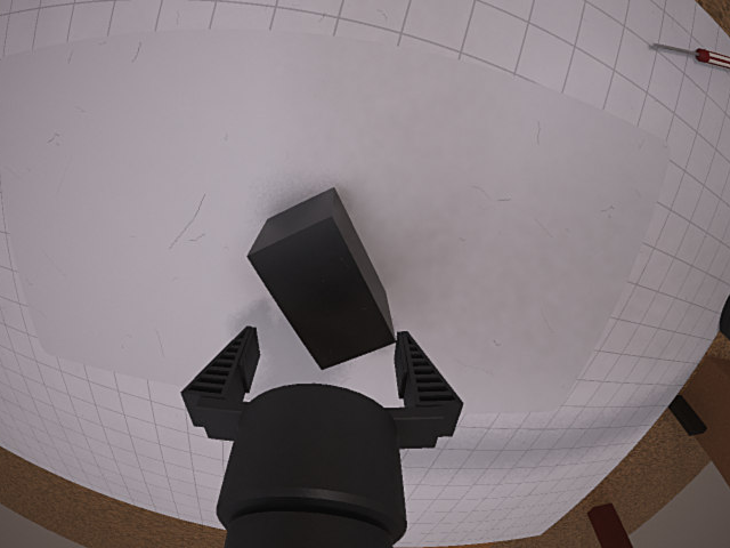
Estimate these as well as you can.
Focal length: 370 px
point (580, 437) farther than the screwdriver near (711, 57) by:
19.1cm
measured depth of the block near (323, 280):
17.5cm
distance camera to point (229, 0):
15.5cm
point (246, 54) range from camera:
17.0cm
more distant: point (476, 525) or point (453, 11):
point (476, 525)
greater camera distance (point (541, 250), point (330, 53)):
point (541, 250)
